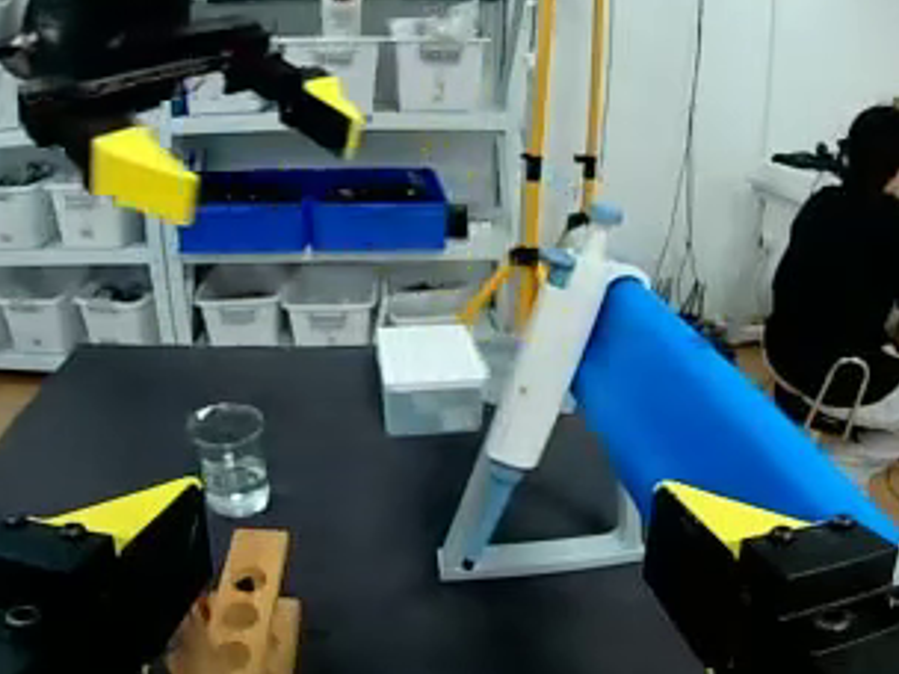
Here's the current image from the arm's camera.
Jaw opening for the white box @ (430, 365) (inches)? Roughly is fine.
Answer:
4
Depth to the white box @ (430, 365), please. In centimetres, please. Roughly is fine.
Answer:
64
